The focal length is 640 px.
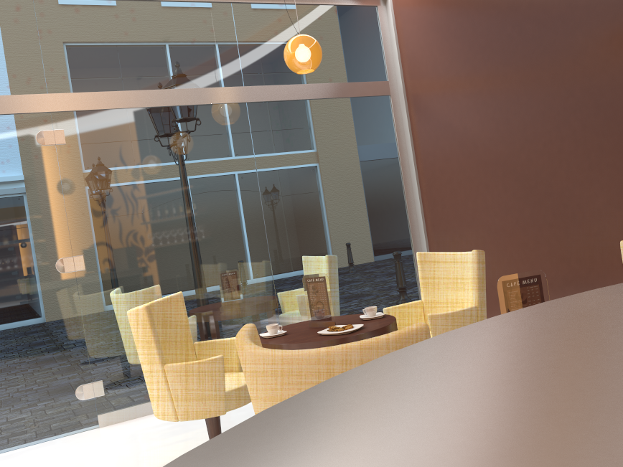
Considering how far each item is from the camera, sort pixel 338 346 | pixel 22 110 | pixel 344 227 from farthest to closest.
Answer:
pixel 344 227 > pixel 22 110 > pixel 338 346

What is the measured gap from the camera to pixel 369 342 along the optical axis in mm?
1599

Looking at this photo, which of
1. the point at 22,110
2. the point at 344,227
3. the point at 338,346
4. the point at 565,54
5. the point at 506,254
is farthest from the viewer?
the point at 344,227

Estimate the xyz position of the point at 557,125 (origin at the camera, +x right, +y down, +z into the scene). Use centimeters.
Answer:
(181, -80, 470)

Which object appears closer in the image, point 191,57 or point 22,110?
point 22,110

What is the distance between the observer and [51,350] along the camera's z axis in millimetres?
4865

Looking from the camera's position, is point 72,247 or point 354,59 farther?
point 354,59

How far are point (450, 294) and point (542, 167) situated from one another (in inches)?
51.6

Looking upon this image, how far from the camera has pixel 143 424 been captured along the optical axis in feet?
16.1

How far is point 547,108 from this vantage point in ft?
15.6

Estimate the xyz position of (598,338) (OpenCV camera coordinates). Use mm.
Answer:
(375, 137, 831)

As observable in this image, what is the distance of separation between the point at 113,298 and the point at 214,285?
2.77 feet

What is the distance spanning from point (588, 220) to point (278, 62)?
301 cm

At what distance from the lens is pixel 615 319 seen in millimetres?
929

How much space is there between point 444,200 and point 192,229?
93.4 inches

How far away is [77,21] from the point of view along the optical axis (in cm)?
509

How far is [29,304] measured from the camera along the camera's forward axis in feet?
15.8

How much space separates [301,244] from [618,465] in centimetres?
540

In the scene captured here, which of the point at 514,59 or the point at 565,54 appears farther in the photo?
the point at 514,59

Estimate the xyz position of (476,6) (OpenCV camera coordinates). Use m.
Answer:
(1.37, -1.89, 5.31)

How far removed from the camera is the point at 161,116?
5.34m

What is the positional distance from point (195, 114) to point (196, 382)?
2.74 metres

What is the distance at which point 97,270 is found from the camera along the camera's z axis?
199 inches
